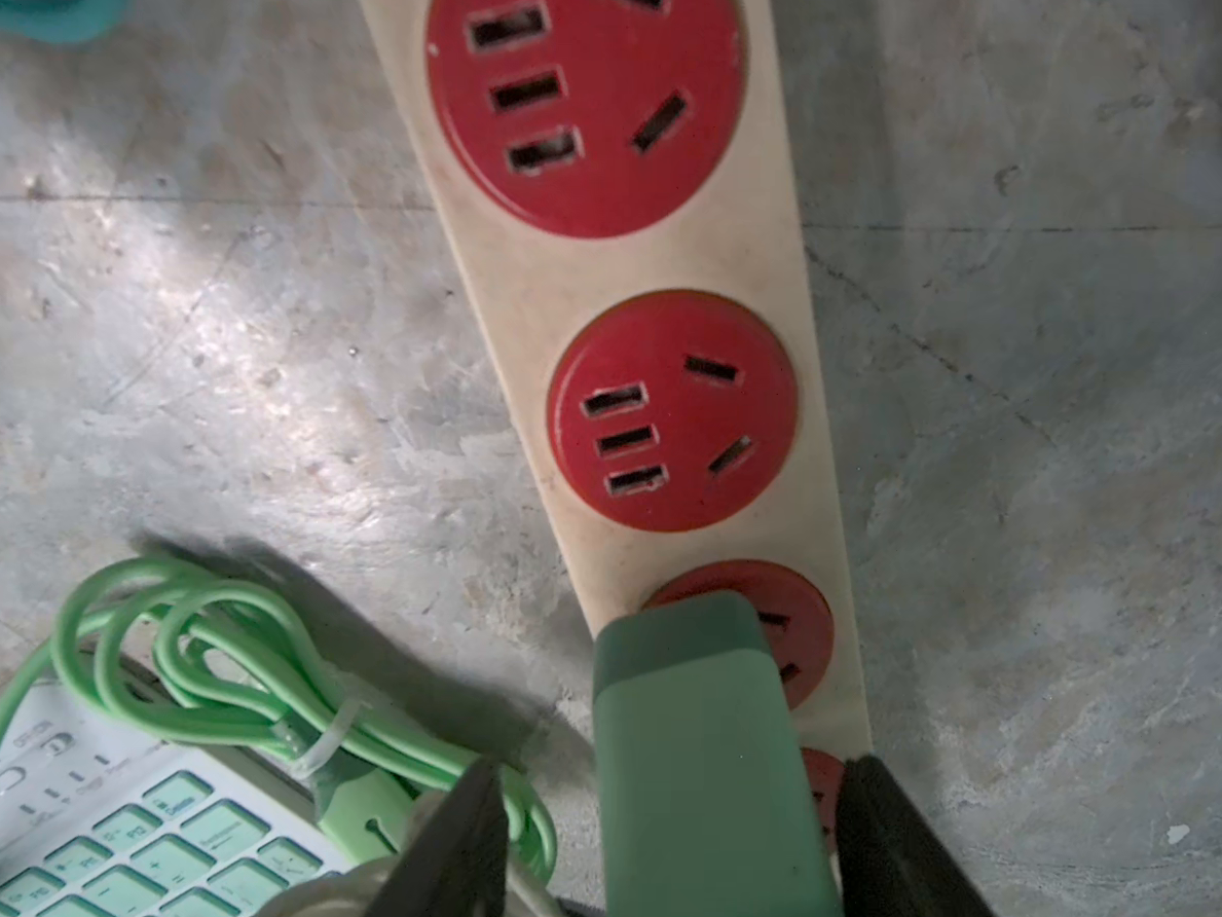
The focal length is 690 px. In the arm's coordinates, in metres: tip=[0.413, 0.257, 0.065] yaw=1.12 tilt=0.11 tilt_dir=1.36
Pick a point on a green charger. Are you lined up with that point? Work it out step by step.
Green charger: at (709, 813)
Spot straight below the gripper: (659, 802)
Error right in the picture ≈ 0.005 m
Error up in the picture ≈ 0.011 m
Picture right, in the arm's axes = (cos(yaw), sin(yaw)) = (cos(1.12), sin(1.12)) = (0.436, 0.900)
Picture up, in the arm's axes = (-sin(yaw), cos(yaw)) = (-0.900, 0.436)
Move = error right × picture right + error up × picture up = 0.005 × (0.436, 0.900) + 0.011 × (-0.900, 0.436) = (-0.008, 0.009) m
Goal = tip + move = (0.413, 0.257) + (-0.008, 0.009) = (0.405, 0.266) m
Length of the move = √((-0.008)² + 0.009²) = 0.012 m
Lined up (within 0.02 m)? 0.012 < 0.02, so yes
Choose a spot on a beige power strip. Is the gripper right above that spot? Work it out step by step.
Beige power strip: at (643, 261)
Spot straight below the gripper: (659, 802)
Error right in the picture ≈ 0.000 m
Error up in the picture ≈ 0.064 m
Picture right, in the arm's axes = (cos(yaw), sin(yaw)) = (cos(1.12), sin(1.12)) = (0.436, 0.900)
Picture up, in the arm's axes = (-sin(yaw), cos(yaw)) = (-0.900, 0.436)
Move = error right × picture right + error up × picture up = 0.000 × (0.436, 0.900) + 0.064 × (-0.900, 0.436) = (-0.058, 0.028) m
Goal = tip + move = (0.413, 0.257) + (-0.058, 0.028) = (0.355, 0.285) m
Length of the move = √((-0.058)² + 0.028²) = 0.064 m
Lined up (within 0.02 m)? 0.064 ≥ 0.02, so no
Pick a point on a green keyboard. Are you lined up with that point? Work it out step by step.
Green keyboard: at (100, 907)
Spot straight below the gripper: (659, 802)
Error right in the picture ≈ -0.135 m
Error up in the picture ≈ -0.097 m
Picture right, in the arm's axes = (cos(yaw), sin(yaw)) = (cos(1.12), sin(1.12)) = (0.436, 0.900)
Picture up, in the arm's axes = (-sin(yaw), cos(yaw)) = (-0.900, 0.436)
Move = error right × picture right + error up × picture up = -0.135 × (0.436, 0.900) + (-0.097) × (-0.900, 0.436) = (0.028, -0.164) m
Goal = tip + move = (0.413, 0.257) + (0.028, -0.164) = (0.441, 0.093) m
Length of the move = √(0.028² + (-0.164)²) = 0.166 m
Lined up (within 0.02 m)? 0.166 ≥ 0.02, so no
